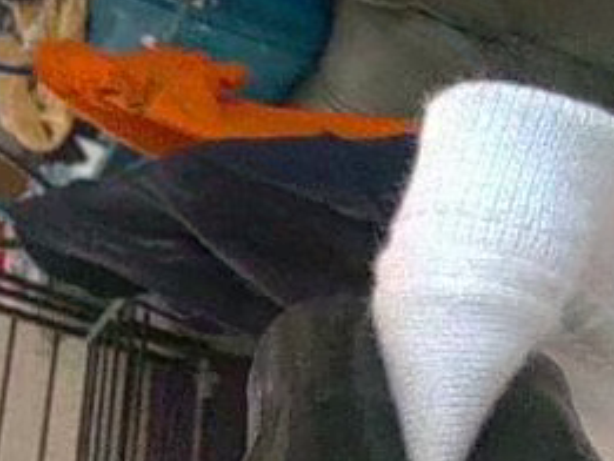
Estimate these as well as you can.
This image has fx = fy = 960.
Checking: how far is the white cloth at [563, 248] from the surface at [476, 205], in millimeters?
Looks like 8 mm.
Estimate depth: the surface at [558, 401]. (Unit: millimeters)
I'd estimate 68 mm.
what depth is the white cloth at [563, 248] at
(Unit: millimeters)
Its depth is about 72 mm.
